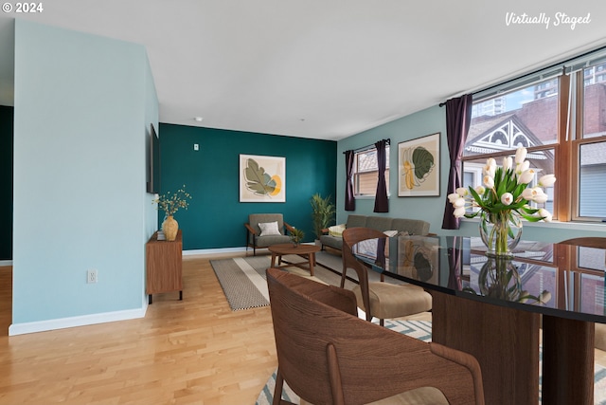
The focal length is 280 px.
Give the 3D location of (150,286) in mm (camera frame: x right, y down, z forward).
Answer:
(-1544, 851, 2793)

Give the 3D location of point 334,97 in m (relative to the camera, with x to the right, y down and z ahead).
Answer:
(0.45, -1.49, 3.91)

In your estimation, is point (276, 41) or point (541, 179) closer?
point (541, 179)

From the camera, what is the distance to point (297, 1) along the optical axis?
1.99m

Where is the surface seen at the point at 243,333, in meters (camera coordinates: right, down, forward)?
(-0.49, 1.07, 2.27)

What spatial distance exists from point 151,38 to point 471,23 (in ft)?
8.92

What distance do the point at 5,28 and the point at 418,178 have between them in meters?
4.96

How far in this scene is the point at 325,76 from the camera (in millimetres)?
3232

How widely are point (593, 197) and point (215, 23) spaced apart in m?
3.78

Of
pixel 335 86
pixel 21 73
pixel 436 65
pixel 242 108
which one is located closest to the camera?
pixel 21 73

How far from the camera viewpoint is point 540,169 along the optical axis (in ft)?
9.95

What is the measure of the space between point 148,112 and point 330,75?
6.78 feet

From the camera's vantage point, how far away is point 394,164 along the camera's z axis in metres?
4.94

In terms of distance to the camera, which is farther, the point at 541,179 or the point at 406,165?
the point at 406,165

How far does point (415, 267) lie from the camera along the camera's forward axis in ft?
3.72

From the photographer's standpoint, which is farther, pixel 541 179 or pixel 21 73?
pixel 21 73

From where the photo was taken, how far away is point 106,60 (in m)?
2.49

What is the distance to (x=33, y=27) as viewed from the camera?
2285 mm

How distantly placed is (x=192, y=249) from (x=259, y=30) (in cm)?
435

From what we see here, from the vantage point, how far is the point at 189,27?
2326 millimetres

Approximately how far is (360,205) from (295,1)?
441 cm

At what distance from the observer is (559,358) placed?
1.00 meters

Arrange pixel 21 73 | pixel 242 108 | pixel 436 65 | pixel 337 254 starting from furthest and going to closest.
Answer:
1. pixel 337 254
2. pixel 242 108
3. pixel 436 65
4. pixel 21 73
